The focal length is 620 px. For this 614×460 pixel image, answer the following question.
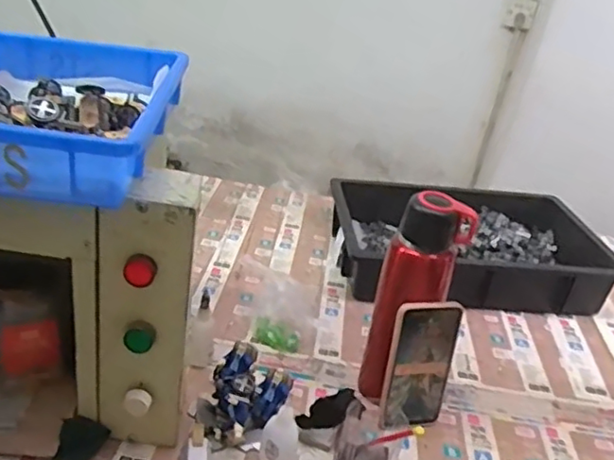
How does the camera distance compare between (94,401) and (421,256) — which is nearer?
(94,401)

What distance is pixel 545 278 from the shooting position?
3.161 ft

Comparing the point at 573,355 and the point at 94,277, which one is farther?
the point at 573,355

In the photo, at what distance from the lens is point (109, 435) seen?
2.050 ft

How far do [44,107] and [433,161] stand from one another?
5.813ft

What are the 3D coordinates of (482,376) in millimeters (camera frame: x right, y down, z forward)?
(237, 200, 835)

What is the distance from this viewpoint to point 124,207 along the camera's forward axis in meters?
0.529

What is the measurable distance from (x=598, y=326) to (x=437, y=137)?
128.2 cm

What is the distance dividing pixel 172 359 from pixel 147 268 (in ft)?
0.340

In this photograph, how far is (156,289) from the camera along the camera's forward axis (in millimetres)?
564

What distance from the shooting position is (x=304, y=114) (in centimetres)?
217.1

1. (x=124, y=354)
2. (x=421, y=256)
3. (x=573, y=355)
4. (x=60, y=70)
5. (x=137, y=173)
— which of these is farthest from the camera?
(x=573, y=355)

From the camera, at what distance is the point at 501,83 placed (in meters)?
2.076

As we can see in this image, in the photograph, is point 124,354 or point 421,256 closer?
point 124,354

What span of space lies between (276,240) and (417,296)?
1.526ft

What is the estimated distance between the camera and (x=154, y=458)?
62.8 cm

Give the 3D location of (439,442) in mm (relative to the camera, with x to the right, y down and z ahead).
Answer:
(153, 249, 710)

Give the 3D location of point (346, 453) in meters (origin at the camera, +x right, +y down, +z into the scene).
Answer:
(0.042, 0.240, 0.646)

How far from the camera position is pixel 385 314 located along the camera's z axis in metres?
0.719

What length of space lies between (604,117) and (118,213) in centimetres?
182.8

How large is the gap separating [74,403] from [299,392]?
0.872 feet

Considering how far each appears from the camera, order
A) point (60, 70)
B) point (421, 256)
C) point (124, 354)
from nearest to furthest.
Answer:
point (124, 354), point (421, 256), point (60, 70)

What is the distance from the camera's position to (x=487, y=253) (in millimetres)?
1055
